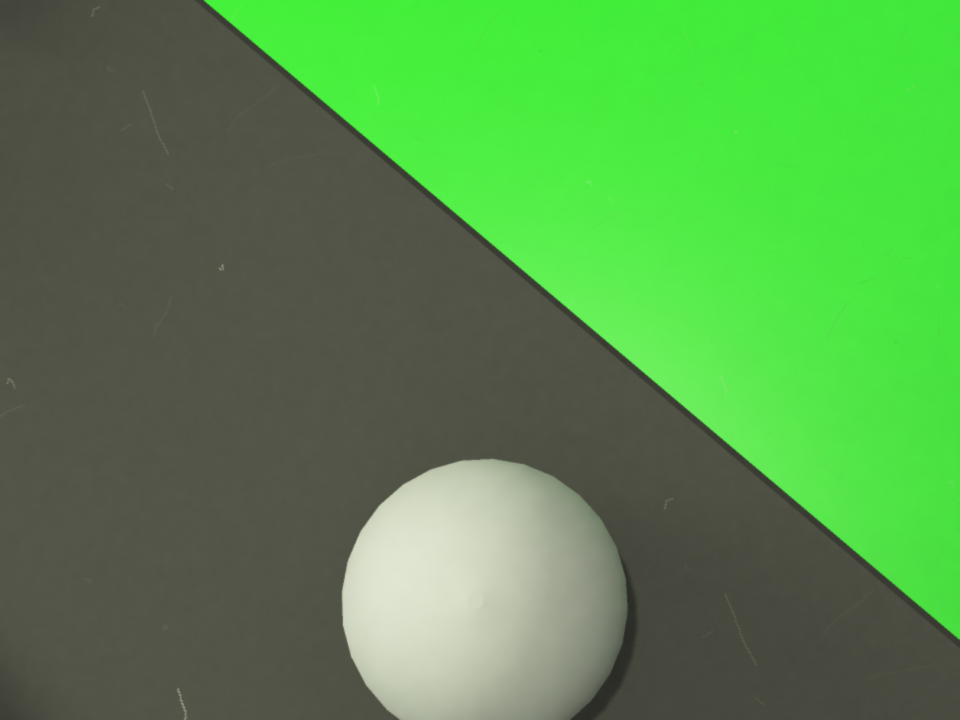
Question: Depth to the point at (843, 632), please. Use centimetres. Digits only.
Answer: 43.6

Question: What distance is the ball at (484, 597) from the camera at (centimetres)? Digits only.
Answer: 37.5

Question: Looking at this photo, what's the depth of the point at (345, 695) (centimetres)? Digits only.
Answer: 44.2

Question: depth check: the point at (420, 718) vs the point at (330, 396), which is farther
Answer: point at (330, 396)

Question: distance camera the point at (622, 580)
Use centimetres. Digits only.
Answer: 40.0

